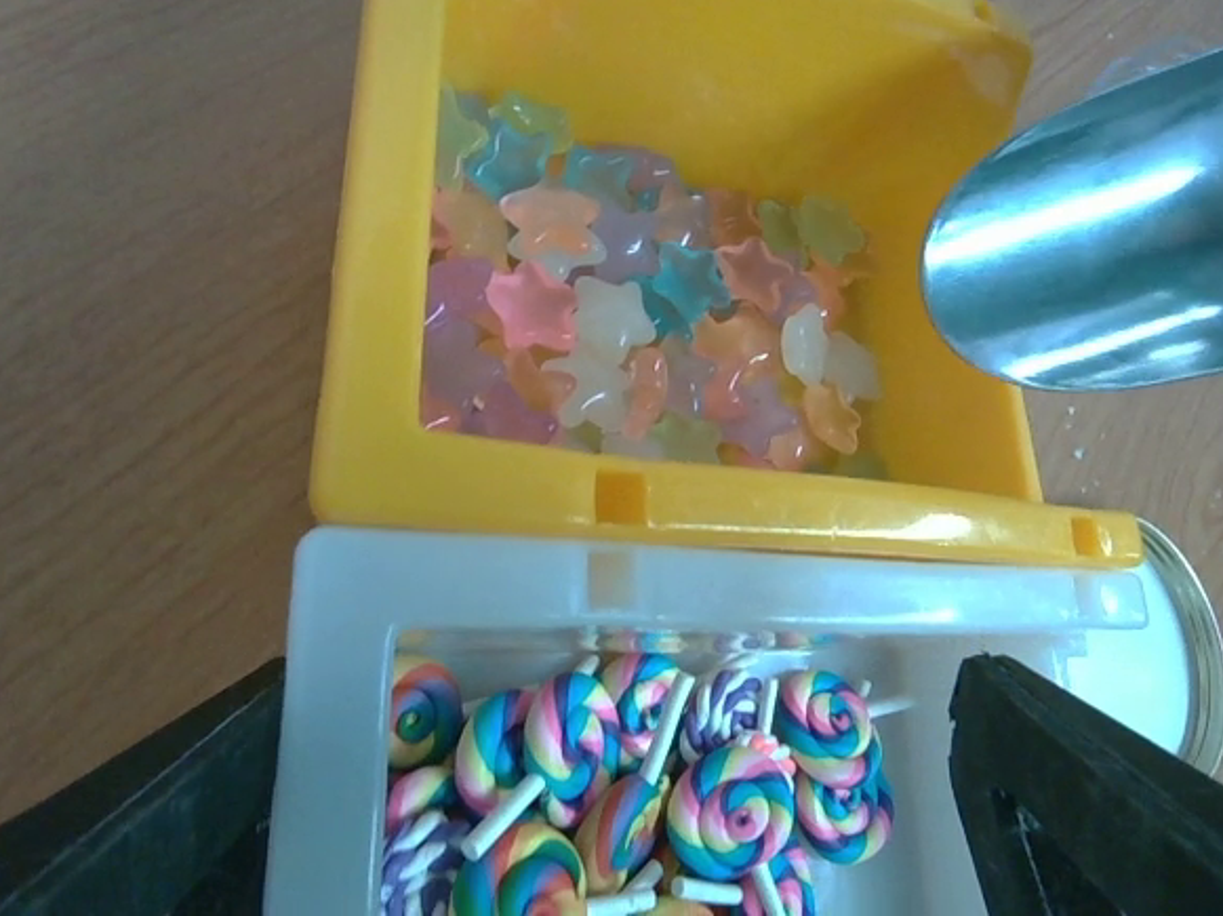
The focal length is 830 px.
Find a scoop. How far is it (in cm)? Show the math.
Location: (1135, 243)
Endpoints: (1106, 94), (1177, 378)
Size in the image = √((1177 − 1106)² + (378 − 94)²) = 293 px
Real size ≈ 5.7 cm
Distance = focal length × real size / size in the image = 830 × 5.7 / 293 = 16.1 cm
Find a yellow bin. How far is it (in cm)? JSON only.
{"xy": [733, 41], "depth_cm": 17.5}
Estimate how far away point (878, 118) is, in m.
0.20
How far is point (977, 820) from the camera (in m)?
0.09
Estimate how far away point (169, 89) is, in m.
0.17
